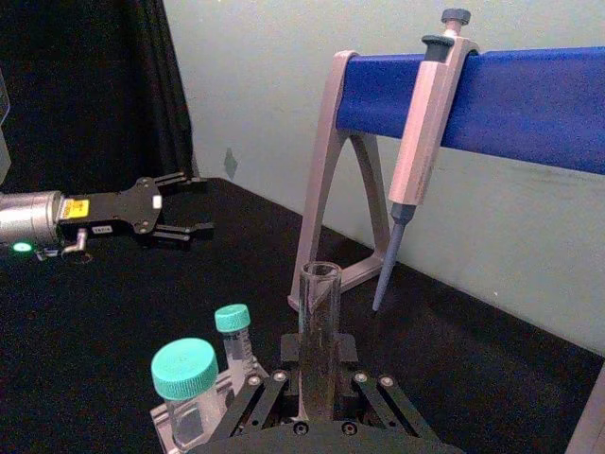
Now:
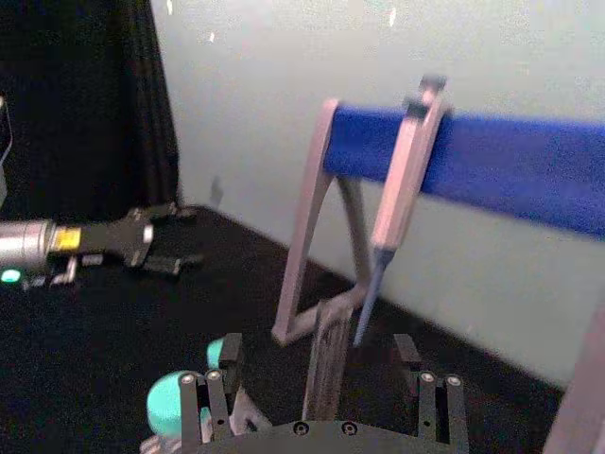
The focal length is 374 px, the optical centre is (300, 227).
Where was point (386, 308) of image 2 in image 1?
[405, 274]
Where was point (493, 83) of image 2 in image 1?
[524, 21]
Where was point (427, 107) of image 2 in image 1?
[449, 45]
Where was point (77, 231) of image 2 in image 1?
[86, 201]
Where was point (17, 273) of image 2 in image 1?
[27, 244]
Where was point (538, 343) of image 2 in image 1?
[569, 306]
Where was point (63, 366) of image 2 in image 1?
[82, 335]
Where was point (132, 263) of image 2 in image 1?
[142, 230]
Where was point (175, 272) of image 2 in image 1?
[185, 240]
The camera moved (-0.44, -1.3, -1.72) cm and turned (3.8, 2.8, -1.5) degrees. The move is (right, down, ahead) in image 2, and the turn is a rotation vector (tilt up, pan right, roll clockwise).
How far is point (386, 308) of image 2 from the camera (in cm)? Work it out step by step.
Same point in image 1: (405, 274)
Lens distortion: small
With the camera's turn undone = (405, 274) rotated by (-3.8, -2.8, 1.5) degrees = (385, 301)
Shift in y = 301 - 308 = -7 px, too small to triangulate
Depth: about 50.7 cm
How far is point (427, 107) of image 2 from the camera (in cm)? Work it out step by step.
Same point in image 1: (449, 45)
Lens distortion: small
With the camera's turn undone = (449, 45) rotated by (-3.8, -2.8, 1.5) degrees = (428, 81)
Shift in y = 81 - 107 = -26 px
Pixels from centre = 81 - 227 = -146 px
Depth = (focal length * move down - pixels from centre * move ahead) / shift = (374 * (-1.3) - (-146) * (-1.72)) / (-26) = (-486.2 - 251.12) / (-26) = -737.32 / (-26) = 28.4 cm
